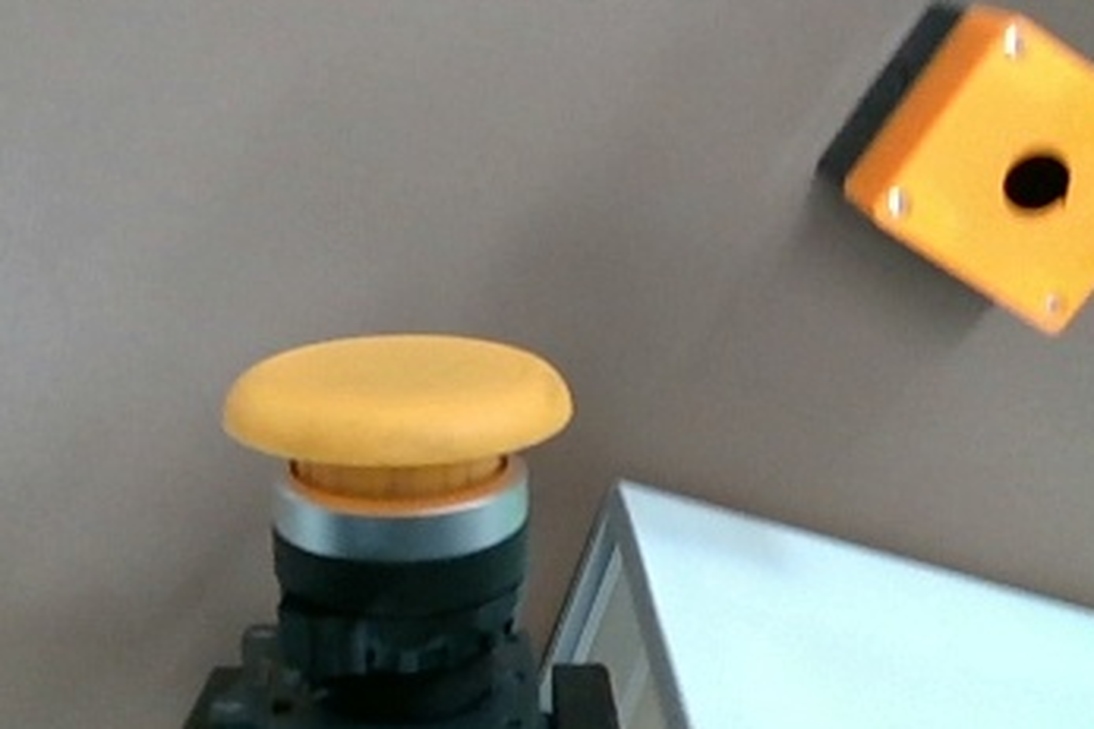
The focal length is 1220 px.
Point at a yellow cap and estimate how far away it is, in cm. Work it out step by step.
Pixel: (392, 414)
Opposite edges: (225, 416), (569, 416)
Apparent size = 569 − 225 = 344 px
Real size ≈ 4.1 cm
Distance from the camera = focal length × real size ÷ apparent size = 1220 × 4.1 ÷ 344 = 14.5 cm
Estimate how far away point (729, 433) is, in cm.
46.9
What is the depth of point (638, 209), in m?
0.439
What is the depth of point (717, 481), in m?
0.475
